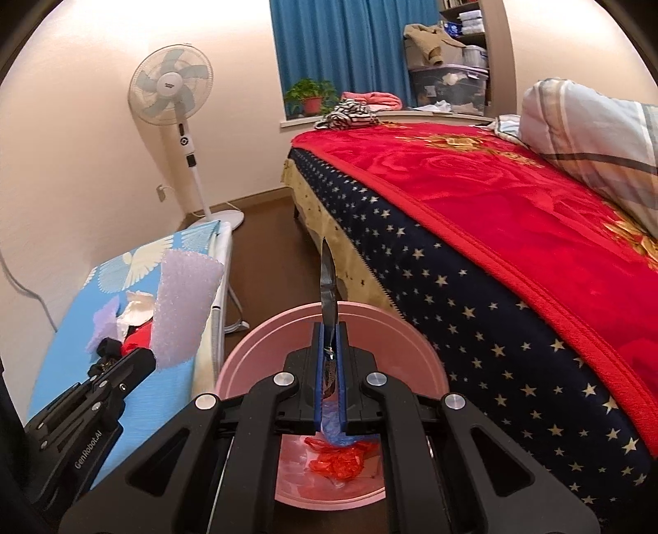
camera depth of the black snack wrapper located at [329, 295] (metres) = 0.129
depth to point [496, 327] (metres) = 0.150
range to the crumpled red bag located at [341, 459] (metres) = 0.339
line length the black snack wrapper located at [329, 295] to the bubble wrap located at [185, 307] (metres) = 0.113
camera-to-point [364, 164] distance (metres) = 0.409
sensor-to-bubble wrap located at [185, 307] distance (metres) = 0.164
